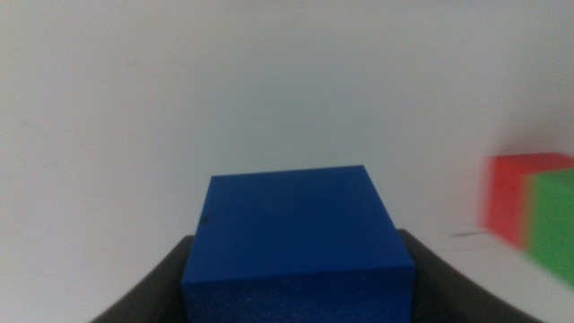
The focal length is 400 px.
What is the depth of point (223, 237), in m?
0.102
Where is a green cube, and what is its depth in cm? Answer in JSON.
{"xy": [551, 249], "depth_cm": 20.3}
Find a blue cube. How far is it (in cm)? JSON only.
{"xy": [300, 259], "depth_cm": 9.2}
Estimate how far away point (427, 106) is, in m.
0.258
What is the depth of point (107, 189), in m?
0.253
